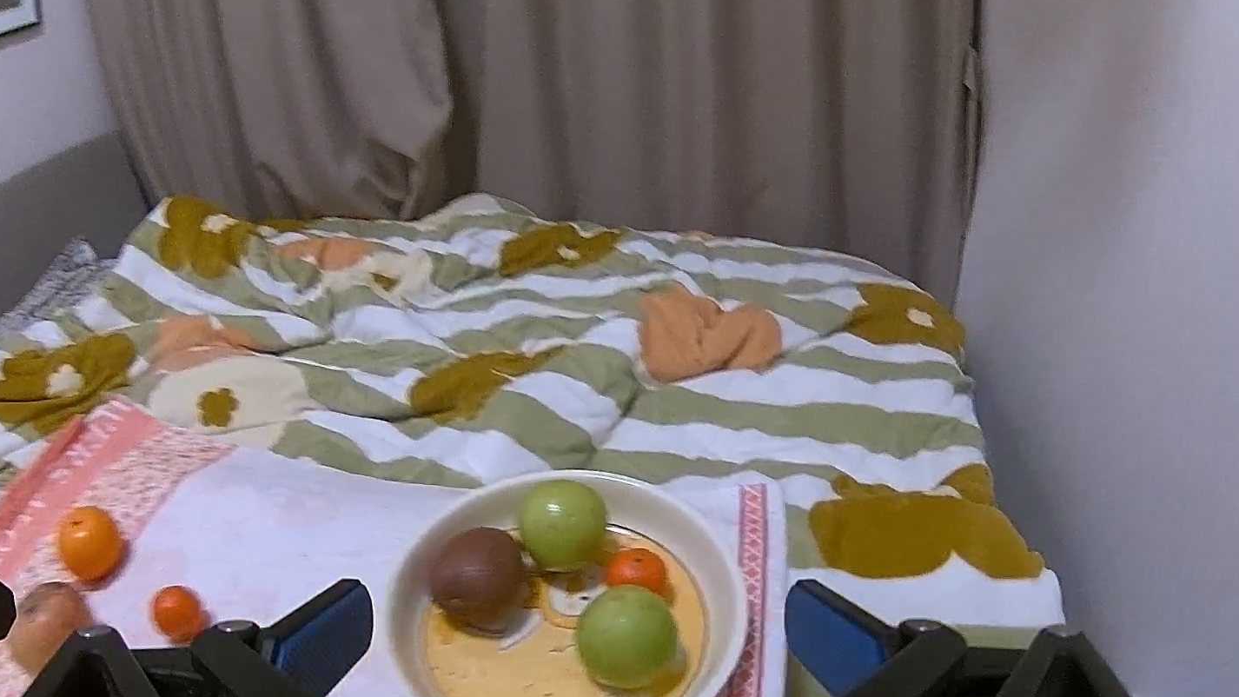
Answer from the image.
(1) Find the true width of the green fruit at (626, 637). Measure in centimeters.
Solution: 5.0 centimeters or so.
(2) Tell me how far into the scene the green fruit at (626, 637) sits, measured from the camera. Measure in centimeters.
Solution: 30.6 centimeters.
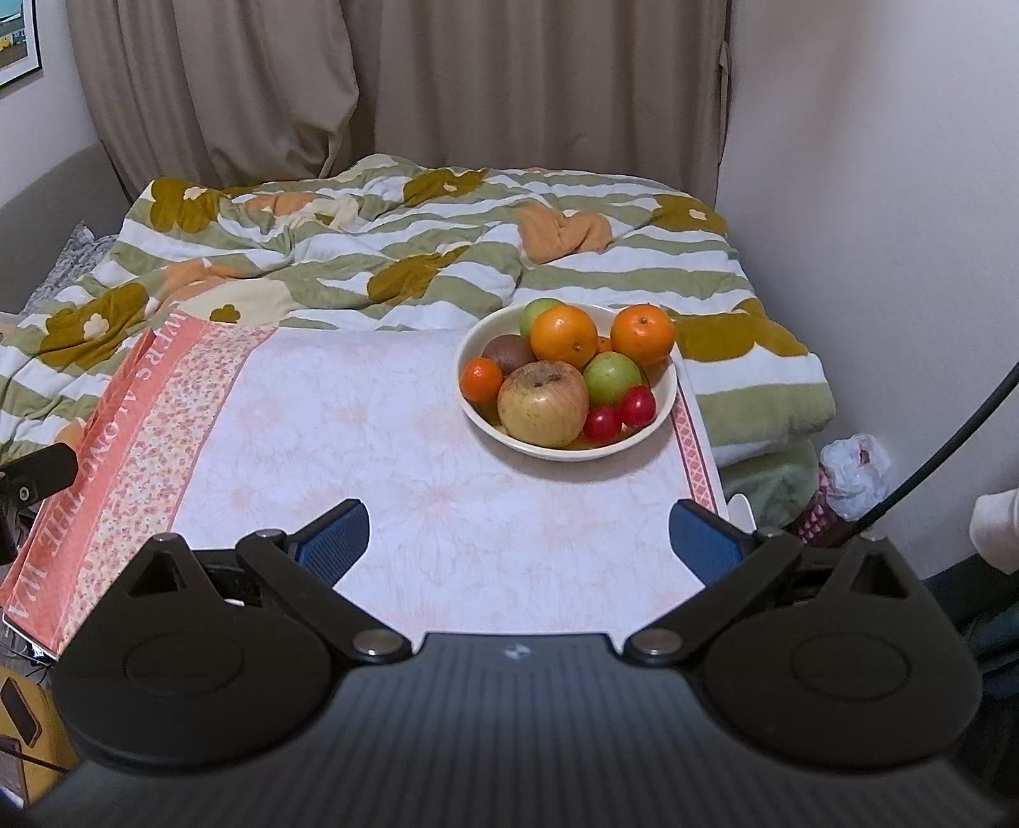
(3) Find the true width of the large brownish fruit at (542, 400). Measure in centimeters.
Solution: 6.9 centimeters or so.
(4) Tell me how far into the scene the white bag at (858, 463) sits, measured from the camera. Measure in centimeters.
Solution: 67.8 centimeters.
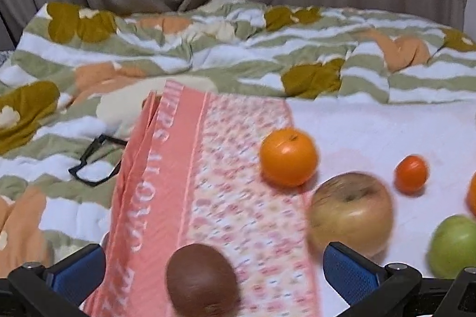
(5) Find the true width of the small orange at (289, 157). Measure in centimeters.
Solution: 5.6 centimeters or so.
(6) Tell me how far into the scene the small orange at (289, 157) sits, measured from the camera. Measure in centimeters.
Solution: 31.6 centimeters.
